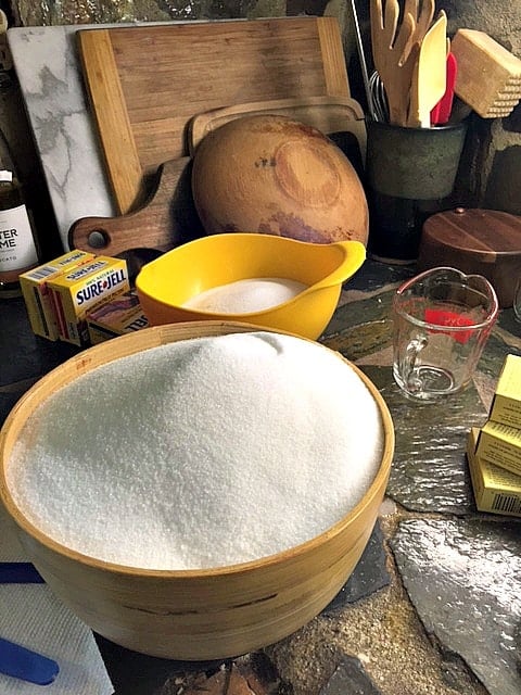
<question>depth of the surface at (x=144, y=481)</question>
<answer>roughly 73.3 centimetres</answer>
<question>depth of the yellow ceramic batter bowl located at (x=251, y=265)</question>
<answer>roughly 106.9 centimetres</answer>
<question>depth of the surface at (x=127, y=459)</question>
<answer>roughly 74.4 centimetres</answer>
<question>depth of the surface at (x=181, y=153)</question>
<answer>roughly 121.4 centimetres</answer>
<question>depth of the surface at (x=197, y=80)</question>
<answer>roughly 121.6 centimetres</answer>
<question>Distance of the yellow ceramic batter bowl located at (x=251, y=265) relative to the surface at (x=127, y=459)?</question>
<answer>roughly 38.0 centimetres</answer>
